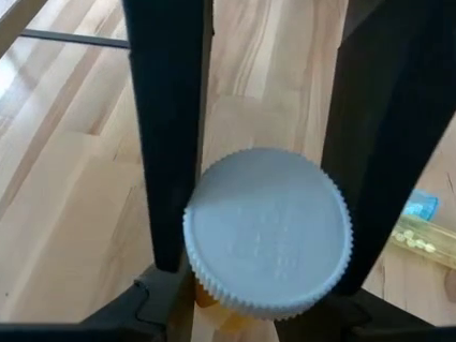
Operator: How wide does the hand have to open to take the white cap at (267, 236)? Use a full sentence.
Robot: For the white cap at (267, 236), the width is 3.1 cm.
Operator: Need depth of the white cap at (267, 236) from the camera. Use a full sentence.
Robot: The white cap at (267, 236) sits 6.4 cm from the camera.
